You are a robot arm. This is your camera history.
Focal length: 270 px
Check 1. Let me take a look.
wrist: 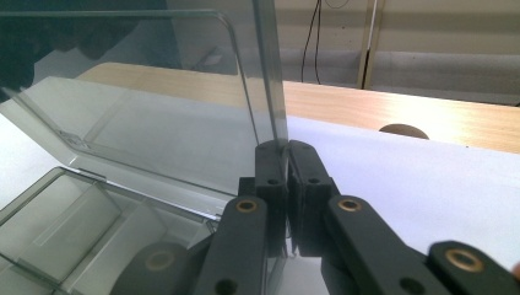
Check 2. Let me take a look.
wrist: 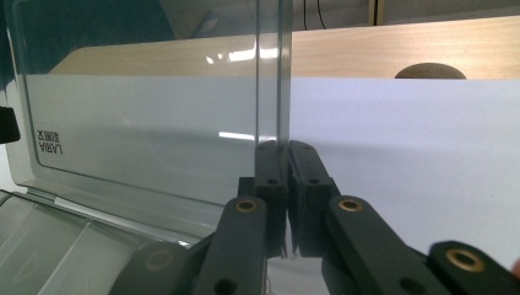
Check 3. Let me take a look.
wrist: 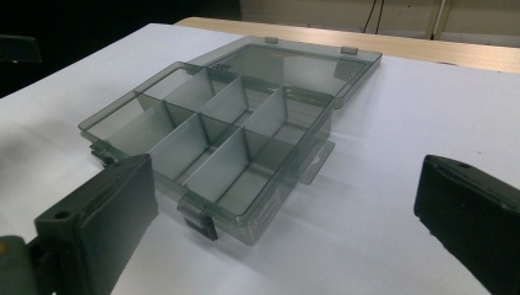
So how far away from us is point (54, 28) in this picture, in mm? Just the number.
764

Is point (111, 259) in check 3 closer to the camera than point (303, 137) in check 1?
Yes

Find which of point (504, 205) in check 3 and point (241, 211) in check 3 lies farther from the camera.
point (241, 211) in check 3

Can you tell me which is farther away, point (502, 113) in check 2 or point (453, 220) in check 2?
point (502, 113) in check 2

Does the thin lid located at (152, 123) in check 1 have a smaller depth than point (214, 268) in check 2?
No

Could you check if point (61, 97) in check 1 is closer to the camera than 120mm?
No

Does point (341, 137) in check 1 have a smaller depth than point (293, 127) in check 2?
No

